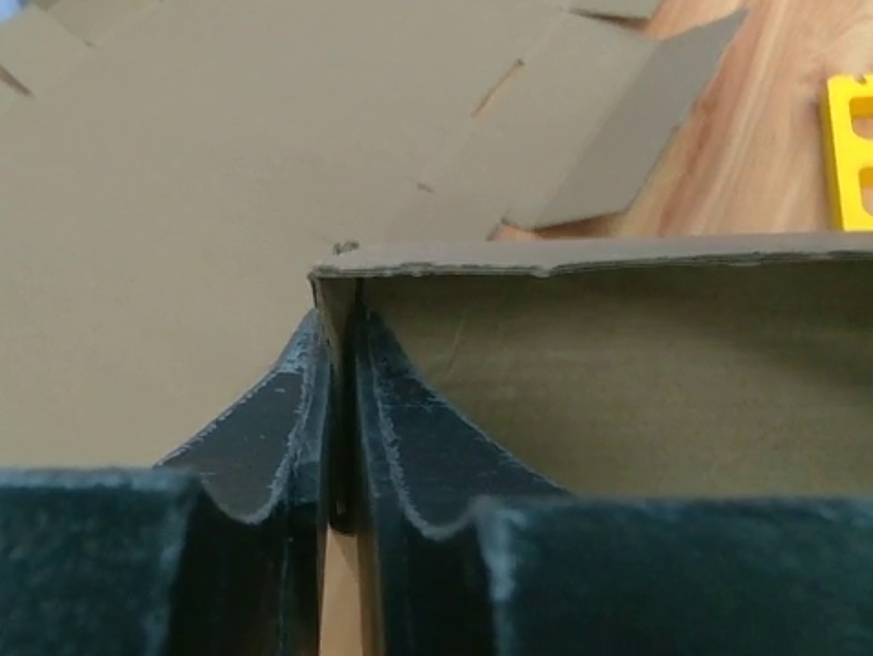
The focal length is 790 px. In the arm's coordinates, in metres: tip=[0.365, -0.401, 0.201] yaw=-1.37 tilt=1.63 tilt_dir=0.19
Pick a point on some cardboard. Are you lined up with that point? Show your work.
Cardboard: at (321, 66)
Spot straight below the gripper: (409, 629)
Offset right in the image ≈ -0.040 m
Offset up in the image ≈ 0.326 m
Image right, in the arm's axes = (cos(yaw), sin(yaw)) = (cos(-1.37), sin(-1.37)) = (0.199, -0.980)
Image up, in the arm's axes = (-sin(yaw), cos(yaw)) = (0.980, 0.199)
Move = offset right × image right + offset up × image up = -0.040 × (0.199, -0.980) + 0.326 × (0.980, 0.199) = (0.312, 0.104) m
Goal = tip + move = (0.365, -0.401) + (0.312, 0.104) = (0.677, -0.297) m
Length of the move = √(0.312² + 0.104²) = 0.329 m
Lined up (within 0.02 m)? 0.329 ≥ 0.02, so no
